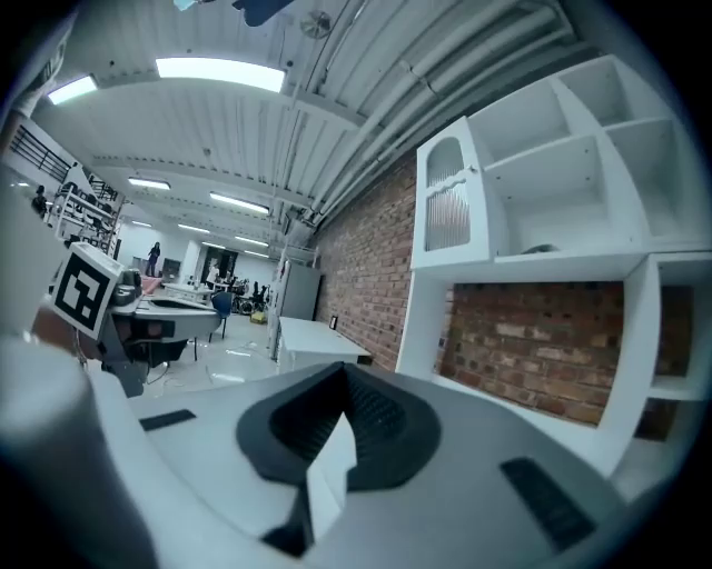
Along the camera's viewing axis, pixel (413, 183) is 1.196 metres out.
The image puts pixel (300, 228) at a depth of 3.827 metres.
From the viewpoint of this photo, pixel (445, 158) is 0.559 metres away.
